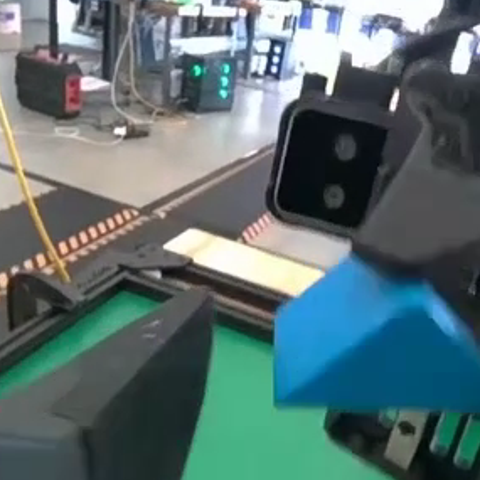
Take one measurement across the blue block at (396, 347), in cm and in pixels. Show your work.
Actual size ≈ 2.1 cm
Endpoints: (395, 407), (398, 278)
Size in the image = √((398 − 395)² + (407 − 278)²) = 129 px
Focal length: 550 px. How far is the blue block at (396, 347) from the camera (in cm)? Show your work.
Distance from the camera = focal length × actual size ÷ size in the image = 550 × 2.1 ÷ 129 = 9.0 cm
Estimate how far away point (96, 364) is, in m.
0.074
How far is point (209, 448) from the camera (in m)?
0.412
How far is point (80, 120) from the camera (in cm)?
403.9
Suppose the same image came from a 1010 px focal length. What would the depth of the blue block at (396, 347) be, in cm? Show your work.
Distance from the camera = focal length × actual size ÷ size in the image = 1010 × 2.1 ÷ 129 = 16.4 cm
